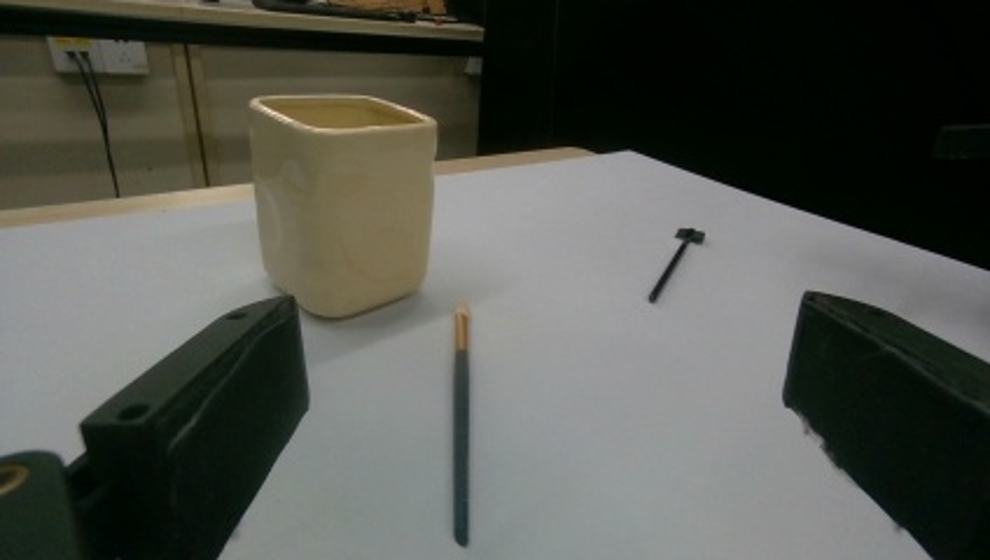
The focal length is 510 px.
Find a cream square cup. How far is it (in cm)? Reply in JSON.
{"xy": [344, 199], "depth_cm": 25.4}
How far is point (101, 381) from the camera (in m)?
0.232
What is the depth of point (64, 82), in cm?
111.0
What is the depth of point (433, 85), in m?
1.787
